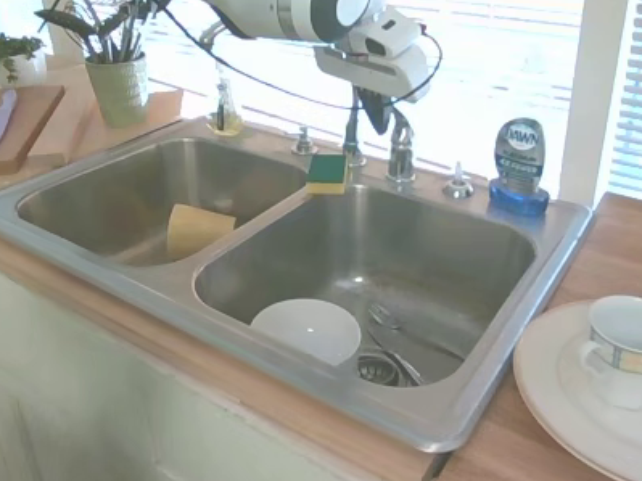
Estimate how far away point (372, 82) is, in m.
0.887
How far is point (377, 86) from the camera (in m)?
0.883
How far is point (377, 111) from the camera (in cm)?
93.6
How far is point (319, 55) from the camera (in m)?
0.945
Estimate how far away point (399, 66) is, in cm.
81.2
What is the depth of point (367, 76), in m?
0.886
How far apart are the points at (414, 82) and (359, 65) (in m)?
0.096
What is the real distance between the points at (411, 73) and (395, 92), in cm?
4.7
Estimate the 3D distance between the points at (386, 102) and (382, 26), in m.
0.144
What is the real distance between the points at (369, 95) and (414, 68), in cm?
11.7
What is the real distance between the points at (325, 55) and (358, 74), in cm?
6.5
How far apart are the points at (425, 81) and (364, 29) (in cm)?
10.8
